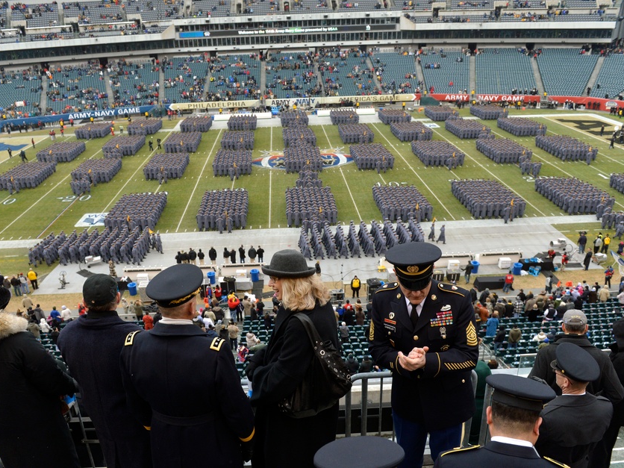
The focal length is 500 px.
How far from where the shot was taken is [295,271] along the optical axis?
12.9 feet

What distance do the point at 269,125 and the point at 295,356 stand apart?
48518mm

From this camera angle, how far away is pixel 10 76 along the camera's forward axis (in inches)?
2447

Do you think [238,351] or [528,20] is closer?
[238,351]

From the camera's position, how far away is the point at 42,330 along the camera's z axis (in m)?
15.6

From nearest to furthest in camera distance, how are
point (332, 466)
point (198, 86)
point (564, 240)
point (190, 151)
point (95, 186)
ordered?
point (332, 466)
point (564, 240)
point (95, 186)
point (190, 151)
point (198, 86)

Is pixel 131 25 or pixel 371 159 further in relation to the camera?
pixel 131 25

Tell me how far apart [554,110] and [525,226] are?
35093 millimetres

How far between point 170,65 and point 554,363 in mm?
70776

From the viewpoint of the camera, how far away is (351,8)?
7145 centimetres

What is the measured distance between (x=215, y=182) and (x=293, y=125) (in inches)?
648

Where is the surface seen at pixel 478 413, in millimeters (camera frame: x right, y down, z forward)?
(1682, 1827, 5149)

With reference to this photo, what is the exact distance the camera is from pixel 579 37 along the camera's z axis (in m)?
65.7

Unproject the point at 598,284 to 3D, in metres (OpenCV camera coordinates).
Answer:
(10.72, 1.90, 19.14)

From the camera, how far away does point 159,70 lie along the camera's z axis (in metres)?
66.5

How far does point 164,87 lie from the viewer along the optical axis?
63085mm

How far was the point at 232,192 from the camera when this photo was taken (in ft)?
95.1

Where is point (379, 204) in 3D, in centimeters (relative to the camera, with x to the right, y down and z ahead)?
(374, -162, 2802)

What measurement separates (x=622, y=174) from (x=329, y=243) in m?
20.0

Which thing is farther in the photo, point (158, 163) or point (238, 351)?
point (158, 163)

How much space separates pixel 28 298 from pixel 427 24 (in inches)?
2516

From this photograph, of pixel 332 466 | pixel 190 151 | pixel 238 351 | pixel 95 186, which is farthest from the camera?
pixel 190 151

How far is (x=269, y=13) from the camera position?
6995 cm
